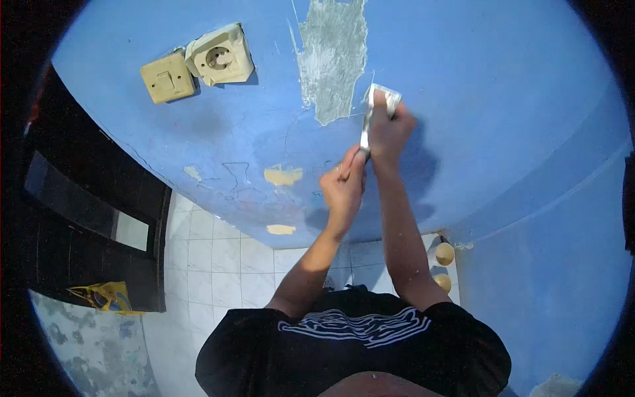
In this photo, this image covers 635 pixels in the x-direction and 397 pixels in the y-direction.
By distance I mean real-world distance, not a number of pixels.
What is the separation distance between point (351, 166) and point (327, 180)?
47 mm

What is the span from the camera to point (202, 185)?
526mm

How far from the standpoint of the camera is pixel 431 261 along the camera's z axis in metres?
1.416

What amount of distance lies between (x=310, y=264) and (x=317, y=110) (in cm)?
28.4

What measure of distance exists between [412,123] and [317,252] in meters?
0.281

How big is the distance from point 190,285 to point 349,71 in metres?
2.169

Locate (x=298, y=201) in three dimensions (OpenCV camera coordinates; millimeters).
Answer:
(-104, -5, 714)

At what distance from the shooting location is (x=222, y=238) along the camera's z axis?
171.2cm

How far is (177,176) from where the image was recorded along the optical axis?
1.505 feet

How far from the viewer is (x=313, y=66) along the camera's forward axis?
242 mm

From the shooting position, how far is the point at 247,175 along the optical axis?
1.663 feet

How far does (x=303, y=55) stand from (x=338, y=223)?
0.276 m

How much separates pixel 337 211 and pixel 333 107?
18.0cm

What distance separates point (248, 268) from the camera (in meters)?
1.588

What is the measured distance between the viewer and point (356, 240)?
1.509 metres

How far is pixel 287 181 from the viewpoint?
0.564 metres

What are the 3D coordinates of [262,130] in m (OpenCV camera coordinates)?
(-0.124, -0.140, 0.359)

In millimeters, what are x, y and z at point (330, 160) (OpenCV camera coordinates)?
(7, -102, 484)
